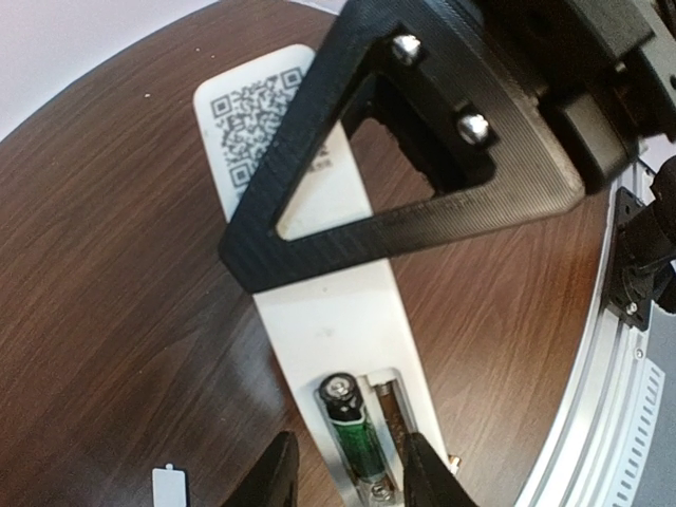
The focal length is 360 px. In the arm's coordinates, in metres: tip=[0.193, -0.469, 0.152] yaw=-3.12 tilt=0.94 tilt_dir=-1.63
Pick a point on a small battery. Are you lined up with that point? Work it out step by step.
Small battery: at (339, 390)
Going straight down, the gripper lands at: (351, 448)
Error right in the image ≈ -0.006 m
Error up in the image ≈ 0.014 m
Image right, in the arm's axes = (cos(yaw), sin(yaw)) = (cos(-3.12), sin(-3.12)) = (-1.000, -0.022)
Image up, in the arm's axes = (-sin(yaw), cos(yaw)) = (0.022, -1.000)
Move = error right × image right + error up × image up = -0.006 × (-1.000, -0.022) + 0.014 × (0.022, -1.000) = (0.006, -0.014) m
Target = tip + move = (0.193, -0.469) + (0.006, -0.014) = (0.199, -0.483) m
Distance to move = √(0.006² + (-0.014)²) = 0.015 m
Lined up (within 0.02 m)? 0.015 < 0.02, so yes
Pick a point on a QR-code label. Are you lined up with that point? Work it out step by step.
QR-code label: at (249, 113)
Going straight down, the gripper lands at: (351, 448)
Error right in the image ≈ -0.032 m
Error up in the image ≈ 0.073 m
Image right, in the arm's axes = (cos(yaw), sin(yaw)) = (cos(-3.12), sin(-3.12)) = (-1.000, -0.022)
Image up, in the arm's axes = (-sin(yaw), cos(yaw)) = (0.022, -1.000)
Move = error right × image right + error up × image up = -0.032 × (-1.000, -0.022) + 0.073 × (0.022, -1.000) = (0.034, -0.072) m
Target = tip + move = (0.193, -0.469) + (0.034, -0.072) = (0.227, -0.541) m
Distance to move = √(0.034² + (-0.072)²) = 0.080 m
Lined up (within 0.02 m)? 0.080 ≥ 0.02, so no
